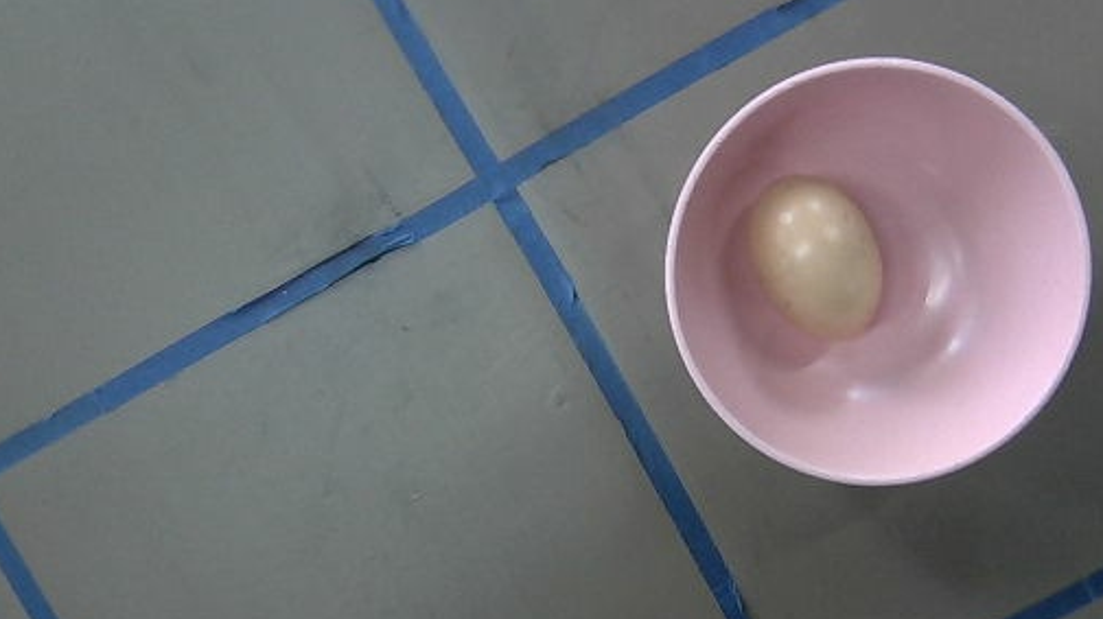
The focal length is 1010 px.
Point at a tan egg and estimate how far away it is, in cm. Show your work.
Position in the image: (813, 241)
Endpoints: (791, 178), (844, 338)
Span in pixels = √((844 - 791)² + (338 - 178)²) = 169 px
Physical span ≈ 5.8 cm
Distance from the camera = focal length × physical span / span in pixels = 1010 × 5.8 / 169 = 34.7 cm
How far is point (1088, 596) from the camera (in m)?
0.384
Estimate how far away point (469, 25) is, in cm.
37.3
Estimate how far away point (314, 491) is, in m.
0.386
